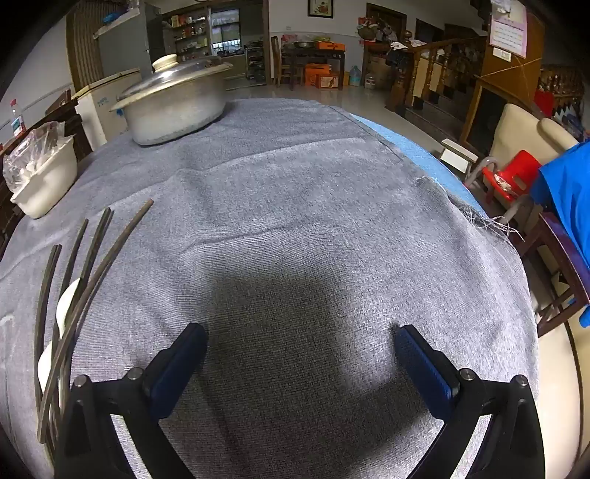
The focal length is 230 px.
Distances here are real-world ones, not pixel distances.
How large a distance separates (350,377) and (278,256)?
0.08 metres

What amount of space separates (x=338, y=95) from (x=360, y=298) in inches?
139.96

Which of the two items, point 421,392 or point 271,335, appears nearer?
point 421,392

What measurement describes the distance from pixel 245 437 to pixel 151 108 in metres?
0.35

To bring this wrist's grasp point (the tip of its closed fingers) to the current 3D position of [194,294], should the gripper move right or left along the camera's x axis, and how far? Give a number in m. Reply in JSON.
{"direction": "left", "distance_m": 0.058}

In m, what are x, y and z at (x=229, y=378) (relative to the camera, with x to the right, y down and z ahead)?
(-0.031, 0.054, 0.090)

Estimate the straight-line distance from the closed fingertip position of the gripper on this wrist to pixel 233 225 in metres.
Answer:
0.08

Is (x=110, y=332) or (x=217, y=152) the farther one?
(x=217, y=152)

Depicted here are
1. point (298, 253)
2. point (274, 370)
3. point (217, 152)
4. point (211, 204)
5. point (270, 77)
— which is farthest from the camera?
point (270, 77)

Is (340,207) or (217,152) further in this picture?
(217,152)

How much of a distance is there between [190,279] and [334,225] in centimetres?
9.6

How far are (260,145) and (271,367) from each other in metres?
0.21

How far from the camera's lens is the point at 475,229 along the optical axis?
14.3 centimetres

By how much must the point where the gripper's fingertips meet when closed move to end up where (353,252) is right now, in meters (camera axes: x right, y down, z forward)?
(0.032, -0.041, 0.005)

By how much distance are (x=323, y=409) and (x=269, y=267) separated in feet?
0.26

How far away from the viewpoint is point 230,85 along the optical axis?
3.06m

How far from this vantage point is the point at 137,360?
0.09m

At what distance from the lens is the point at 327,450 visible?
0.234ft

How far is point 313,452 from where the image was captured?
2.78 inches

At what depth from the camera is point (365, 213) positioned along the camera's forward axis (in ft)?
0.51

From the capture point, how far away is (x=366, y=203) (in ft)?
0.53

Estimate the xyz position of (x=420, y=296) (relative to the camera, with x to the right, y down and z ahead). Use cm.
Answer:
(7.1, 2.1, 11.7)

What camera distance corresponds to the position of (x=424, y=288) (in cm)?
12.0

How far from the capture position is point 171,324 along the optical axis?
10.3 centimetres

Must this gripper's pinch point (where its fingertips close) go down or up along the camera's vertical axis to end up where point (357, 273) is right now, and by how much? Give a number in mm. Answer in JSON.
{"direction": "up", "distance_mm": 29}

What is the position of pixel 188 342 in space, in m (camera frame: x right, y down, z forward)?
(-0.047, 0.035, 0.084)

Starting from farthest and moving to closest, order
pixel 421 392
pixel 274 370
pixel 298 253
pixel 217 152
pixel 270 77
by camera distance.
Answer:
pixel 270 77, pixel 217 152, pixel 298 253, pixel 274 370, pixel 421 392
